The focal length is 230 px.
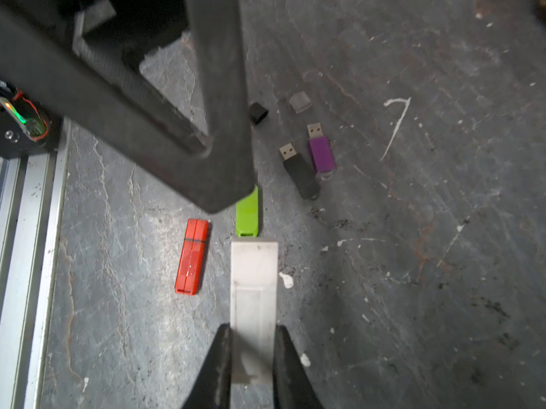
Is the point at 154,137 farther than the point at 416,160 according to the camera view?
No

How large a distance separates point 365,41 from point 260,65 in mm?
116

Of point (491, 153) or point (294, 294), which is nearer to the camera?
point (294, 294)

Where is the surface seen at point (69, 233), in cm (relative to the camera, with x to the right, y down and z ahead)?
(-18.2, 2.5, 18.9)

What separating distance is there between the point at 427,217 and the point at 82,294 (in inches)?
11.40

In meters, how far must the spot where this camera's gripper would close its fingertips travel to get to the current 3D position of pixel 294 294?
0.09

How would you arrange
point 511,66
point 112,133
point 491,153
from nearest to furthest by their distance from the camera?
point 112,133, point 491,153, point 511,66

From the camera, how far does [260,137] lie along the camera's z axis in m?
0.22

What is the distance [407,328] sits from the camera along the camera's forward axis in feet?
0.58

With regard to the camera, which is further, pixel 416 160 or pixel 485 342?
pixel 416 160

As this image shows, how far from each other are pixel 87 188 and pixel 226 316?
0.17 m

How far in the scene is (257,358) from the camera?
88 millimetres

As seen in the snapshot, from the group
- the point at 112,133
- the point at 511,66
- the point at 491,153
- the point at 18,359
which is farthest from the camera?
the point at 511,66

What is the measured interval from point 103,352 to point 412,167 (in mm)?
290

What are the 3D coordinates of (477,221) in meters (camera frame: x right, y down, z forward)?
(0.165, 0.013, 0.202)

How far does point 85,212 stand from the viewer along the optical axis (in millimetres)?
196

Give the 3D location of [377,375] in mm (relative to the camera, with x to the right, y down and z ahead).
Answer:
(72, 112, 167)

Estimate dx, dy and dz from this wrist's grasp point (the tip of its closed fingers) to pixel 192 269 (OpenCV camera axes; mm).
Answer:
(-56, -3, 81)

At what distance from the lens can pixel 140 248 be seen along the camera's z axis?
0.19 meters

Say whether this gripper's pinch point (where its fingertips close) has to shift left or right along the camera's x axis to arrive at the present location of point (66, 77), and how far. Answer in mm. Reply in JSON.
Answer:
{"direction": "left", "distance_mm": 34}

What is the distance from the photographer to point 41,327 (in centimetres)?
16.7

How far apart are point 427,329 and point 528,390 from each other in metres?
0.07

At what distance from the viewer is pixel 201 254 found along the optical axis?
18.1 centimetres

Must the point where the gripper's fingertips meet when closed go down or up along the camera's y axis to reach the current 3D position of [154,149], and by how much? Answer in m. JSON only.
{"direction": "up", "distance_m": 0.063}

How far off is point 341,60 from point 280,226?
0.588 feet

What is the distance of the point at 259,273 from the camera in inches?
3.43

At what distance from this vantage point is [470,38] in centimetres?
25.9
